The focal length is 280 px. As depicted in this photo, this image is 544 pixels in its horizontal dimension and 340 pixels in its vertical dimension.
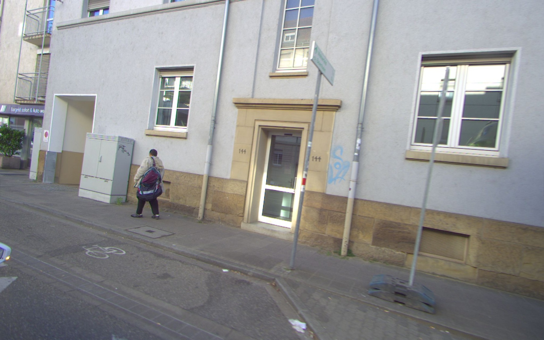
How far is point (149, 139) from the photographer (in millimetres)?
7990

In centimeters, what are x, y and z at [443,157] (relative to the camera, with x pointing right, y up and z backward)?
(302, 35, -496)

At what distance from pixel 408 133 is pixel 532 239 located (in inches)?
97.9

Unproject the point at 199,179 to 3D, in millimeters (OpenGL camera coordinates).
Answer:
(-1896, -43, -7157)

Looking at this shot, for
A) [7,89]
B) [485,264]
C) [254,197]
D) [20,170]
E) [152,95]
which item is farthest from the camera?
[7,89]

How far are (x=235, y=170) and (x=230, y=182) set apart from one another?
0.31m

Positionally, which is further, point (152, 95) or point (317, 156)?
point (152, 95)

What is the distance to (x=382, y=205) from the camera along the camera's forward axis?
5.35m

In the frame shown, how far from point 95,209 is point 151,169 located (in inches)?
78.3

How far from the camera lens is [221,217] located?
270 inches

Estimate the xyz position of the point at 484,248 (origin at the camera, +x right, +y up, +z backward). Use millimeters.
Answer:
(3548, -1136, -4692)

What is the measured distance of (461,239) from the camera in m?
4.98

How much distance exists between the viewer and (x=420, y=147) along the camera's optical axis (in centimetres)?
537

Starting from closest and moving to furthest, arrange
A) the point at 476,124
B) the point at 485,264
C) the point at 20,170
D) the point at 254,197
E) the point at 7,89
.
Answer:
the point at 485,264 < the point at 476,124 < the point at 254,197 < the point at 20,170 < the point at 7,89

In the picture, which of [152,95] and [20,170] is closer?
[152,95]

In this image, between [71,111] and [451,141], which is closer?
[451,141]

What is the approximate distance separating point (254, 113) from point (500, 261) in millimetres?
5408

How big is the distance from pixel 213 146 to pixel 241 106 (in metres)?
1.20

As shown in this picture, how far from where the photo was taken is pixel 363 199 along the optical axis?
5.53m

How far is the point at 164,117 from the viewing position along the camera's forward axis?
8.72 m

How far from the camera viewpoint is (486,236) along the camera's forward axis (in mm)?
4677

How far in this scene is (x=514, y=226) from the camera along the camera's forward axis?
14.9ft

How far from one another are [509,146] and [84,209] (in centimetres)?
893
